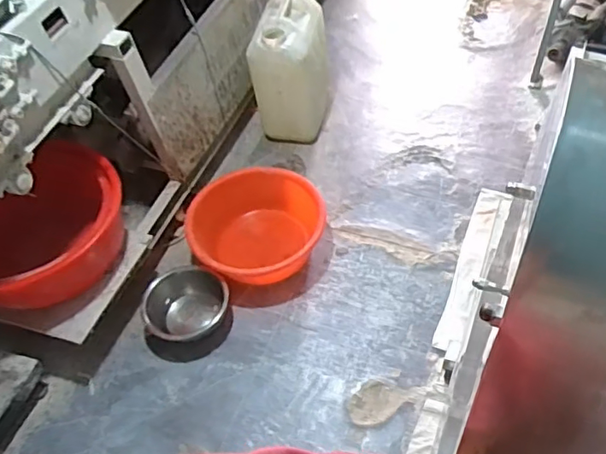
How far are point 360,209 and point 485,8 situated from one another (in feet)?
3.867

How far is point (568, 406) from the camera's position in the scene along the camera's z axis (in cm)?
35.3

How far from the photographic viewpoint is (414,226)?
1.742m

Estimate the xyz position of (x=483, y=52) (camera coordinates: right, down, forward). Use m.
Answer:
(0.737, -0.701, 2.206)

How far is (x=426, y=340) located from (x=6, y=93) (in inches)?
44.21

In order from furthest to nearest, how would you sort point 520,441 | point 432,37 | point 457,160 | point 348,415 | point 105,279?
1. point 432,37
2. point 457,160
3. point 105,279
4. point 348,415
5. point 520,441

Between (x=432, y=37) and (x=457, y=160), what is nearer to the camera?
(x=457, y=160)

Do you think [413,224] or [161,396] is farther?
[413,224]

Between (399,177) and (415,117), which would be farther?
(415,117)

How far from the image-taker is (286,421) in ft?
4.536

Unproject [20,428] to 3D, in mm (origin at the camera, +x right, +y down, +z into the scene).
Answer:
(-732, 540, 1505)

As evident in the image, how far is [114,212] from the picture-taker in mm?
1540

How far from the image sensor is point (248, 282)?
63.08 inches

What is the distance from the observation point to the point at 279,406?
1.417 metres

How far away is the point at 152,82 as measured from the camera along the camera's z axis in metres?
1.578

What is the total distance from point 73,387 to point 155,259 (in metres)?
0.431

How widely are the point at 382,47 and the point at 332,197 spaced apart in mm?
837

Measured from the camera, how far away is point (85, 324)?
1.474m

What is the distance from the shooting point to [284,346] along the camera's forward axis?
1.542 m

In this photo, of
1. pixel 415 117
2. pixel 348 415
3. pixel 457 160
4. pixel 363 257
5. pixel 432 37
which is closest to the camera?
pixel 348 415

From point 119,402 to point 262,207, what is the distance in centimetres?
68.6

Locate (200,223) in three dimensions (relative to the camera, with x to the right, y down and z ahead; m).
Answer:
(-0.291, -0.003, 1.676)

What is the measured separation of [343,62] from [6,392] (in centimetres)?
162.6
